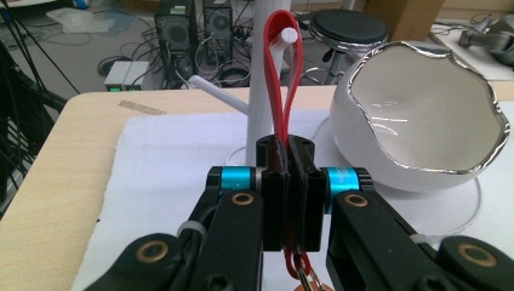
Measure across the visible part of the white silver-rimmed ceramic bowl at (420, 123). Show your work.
Physical span ~ 12.3 cm
Opposite edges: (351, 68), (480, 171)
Span in pixels = sqrt((480 - 351)**2 + (171 - 68)**2) = 165 px
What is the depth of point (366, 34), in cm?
100.5
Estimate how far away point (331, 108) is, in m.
0.24
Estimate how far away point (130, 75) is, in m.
1.21
